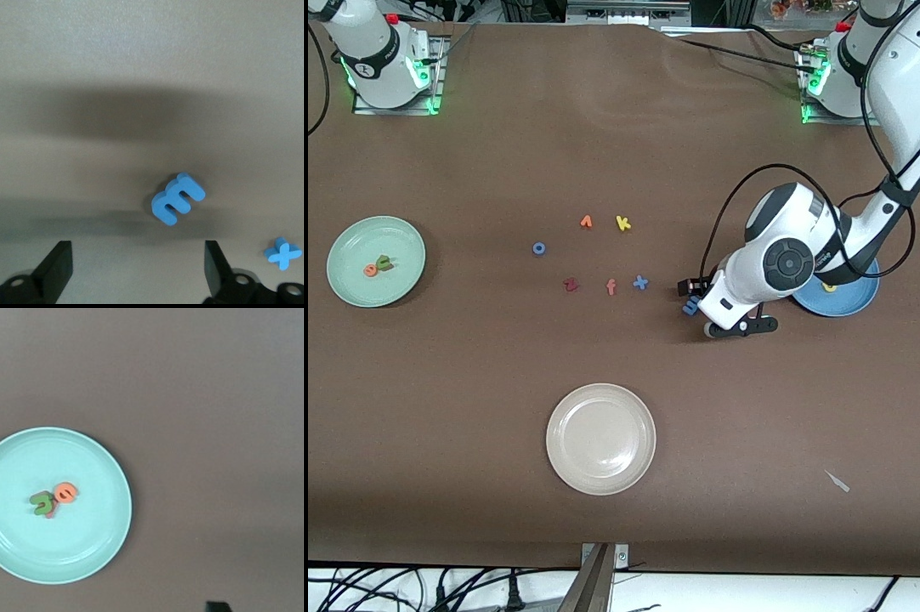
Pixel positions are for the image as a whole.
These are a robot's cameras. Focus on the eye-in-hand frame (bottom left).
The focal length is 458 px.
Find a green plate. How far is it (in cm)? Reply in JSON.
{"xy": [8, 537], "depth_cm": 58.2}
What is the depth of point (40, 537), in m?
0.583
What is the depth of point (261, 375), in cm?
53.9
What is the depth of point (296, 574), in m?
0.581
